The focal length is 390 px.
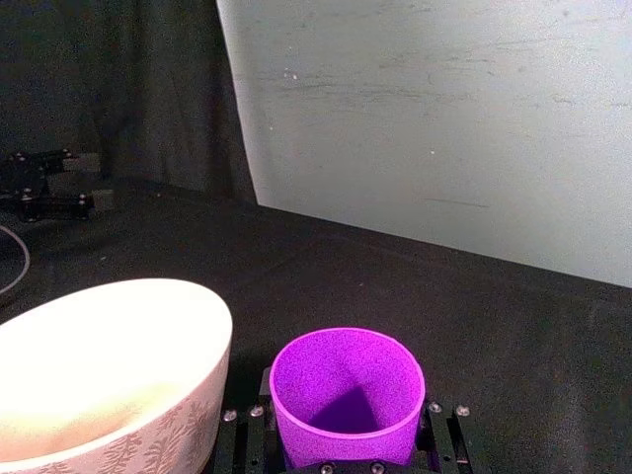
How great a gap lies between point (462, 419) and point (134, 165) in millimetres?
894

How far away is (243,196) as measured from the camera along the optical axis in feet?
2.980

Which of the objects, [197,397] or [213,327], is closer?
[197,397]

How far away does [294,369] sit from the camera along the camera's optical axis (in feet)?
0.504

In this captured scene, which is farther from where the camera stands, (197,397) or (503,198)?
(503,198)

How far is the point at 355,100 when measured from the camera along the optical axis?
763 millimetres

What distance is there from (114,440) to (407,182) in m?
0.698

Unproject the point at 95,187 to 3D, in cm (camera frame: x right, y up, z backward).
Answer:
(-44.1, 10.1, -77.5)

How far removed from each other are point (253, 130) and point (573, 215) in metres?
0.698

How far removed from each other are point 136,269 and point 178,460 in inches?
12.17

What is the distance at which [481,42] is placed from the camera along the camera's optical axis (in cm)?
59.9

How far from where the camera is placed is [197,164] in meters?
0.921

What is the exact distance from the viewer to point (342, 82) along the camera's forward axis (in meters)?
0.767

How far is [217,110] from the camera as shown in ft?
2.857

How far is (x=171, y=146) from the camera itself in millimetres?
897

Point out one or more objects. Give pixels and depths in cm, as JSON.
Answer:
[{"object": "cup", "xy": [346, 396], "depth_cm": 16.1}]

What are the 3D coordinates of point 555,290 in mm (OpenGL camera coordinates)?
(214, -47, -343)

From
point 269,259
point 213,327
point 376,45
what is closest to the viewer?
point 213,327
